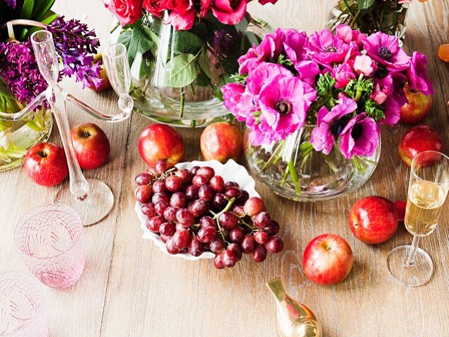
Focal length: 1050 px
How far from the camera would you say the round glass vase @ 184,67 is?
Approx. 1.403m
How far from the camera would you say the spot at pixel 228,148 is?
Approx. 1.454m
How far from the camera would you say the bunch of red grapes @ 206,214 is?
Approx. 1.355m
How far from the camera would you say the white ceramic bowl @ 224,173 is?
Approx. 1.431m
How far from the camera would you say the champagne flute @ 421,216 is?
Approx. 1.303m
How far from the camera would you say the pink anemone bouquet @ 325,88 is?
Approx. 1.260m
